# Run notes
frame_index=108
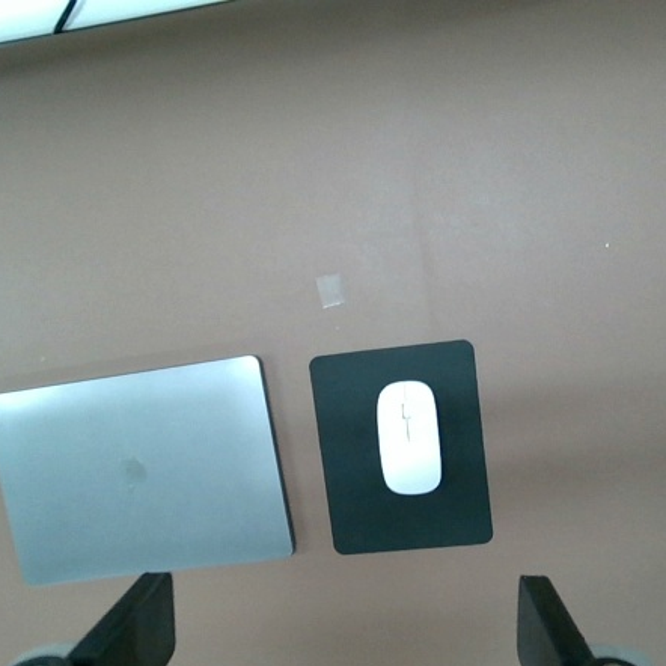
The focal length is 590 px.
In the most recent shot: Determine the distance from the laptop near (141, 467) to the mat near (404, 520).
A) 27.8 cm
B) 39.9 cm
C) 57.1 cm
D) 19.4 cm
A
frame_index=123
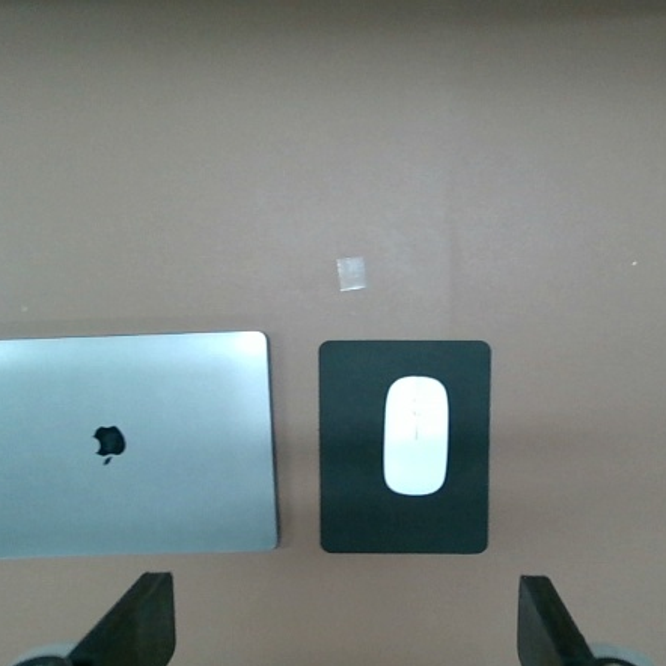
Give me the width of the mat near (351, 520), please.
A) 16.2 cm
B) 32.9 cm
A
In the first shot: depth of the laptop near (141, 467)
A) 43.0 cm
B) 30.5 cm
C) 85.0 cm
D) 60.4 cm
D
